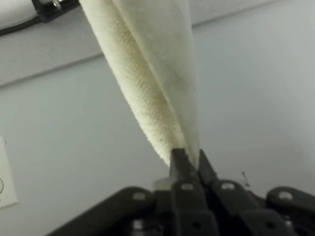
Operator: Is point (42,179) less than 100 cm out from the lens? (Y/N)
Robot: Y
